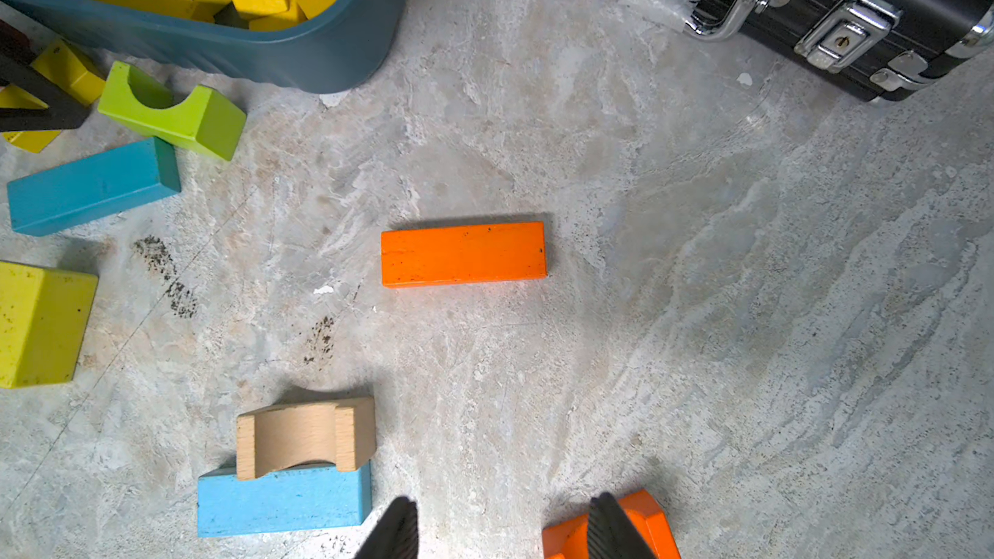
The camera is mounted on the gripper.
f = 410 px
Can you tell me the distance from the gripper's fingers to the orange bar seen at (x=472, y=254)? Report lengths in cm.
14.6
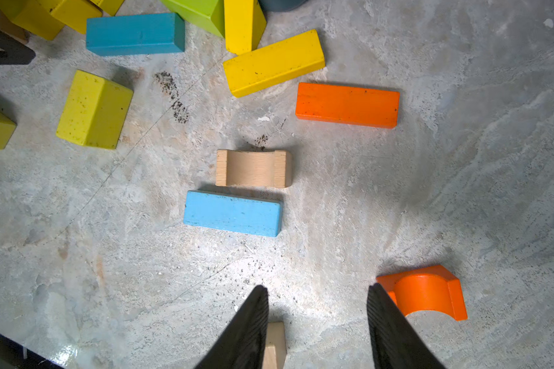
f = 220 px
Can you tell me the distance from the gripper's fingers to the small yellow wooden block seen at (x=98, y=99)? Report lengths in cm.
23.6
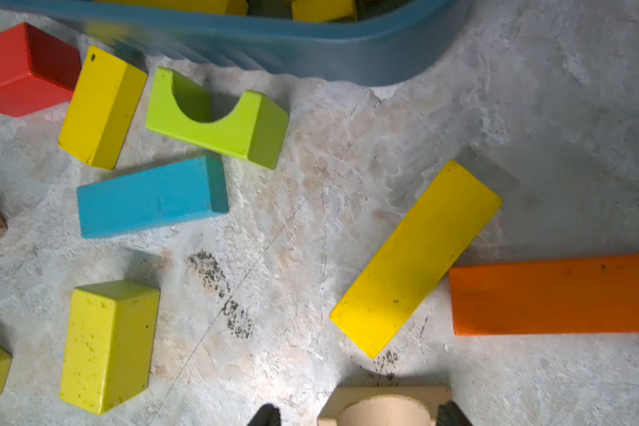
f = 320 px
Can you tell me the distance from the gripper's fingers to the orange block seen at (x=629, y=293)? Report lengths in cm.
12.2
